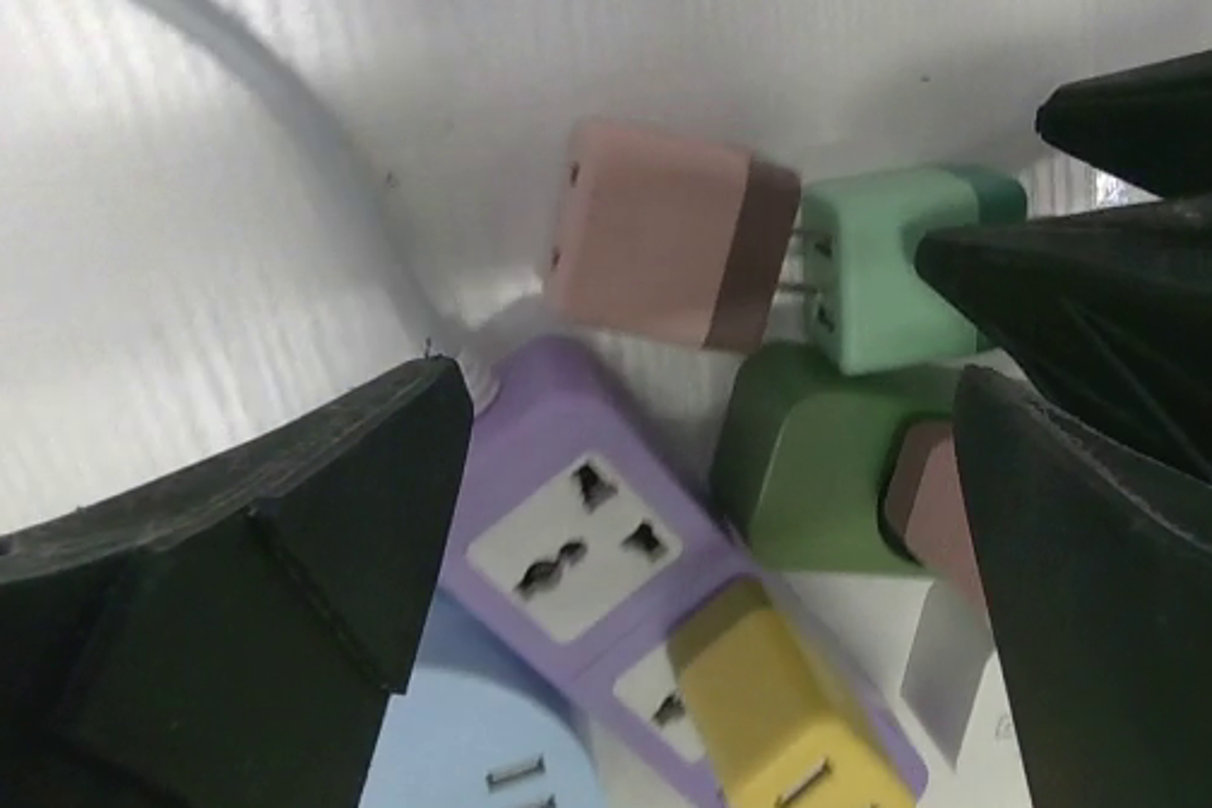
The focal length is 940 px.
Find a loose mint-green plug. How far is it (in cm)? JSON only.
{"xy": [900, 265], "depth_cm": 20.1}
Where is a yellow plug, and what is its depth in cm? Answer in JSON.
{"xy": [777, 744], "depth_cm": 17.2}
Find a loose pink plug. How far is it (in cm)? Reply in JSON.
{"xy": [672, 232], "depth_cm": 18.7}
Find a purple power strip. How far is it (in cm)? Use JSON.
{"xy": [583, 523], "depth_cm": 19.6}
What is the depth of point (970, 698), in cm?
24.7
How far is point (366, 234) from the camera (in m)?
0.194
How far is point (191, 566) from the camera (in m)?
0.076
